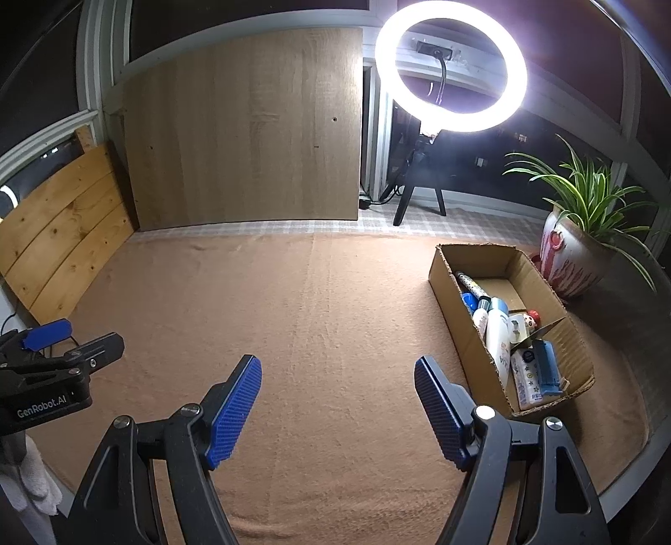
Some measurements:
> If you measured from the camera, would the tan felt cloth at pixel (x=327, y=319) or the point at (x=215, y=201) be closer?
The tan felt cloth at pixel (x=327, y=319).
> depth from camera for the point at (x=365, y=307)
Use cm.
About 34.4 centimeters.
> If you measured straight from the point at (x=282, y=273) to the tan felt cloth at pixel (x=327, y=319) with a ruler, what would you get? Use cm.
About 11.3 centimeters.
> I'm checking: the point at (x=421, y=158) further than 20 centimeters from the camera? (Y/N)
Y.
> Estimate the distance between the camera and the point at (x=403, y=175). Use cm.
About 47.5 centimeters.
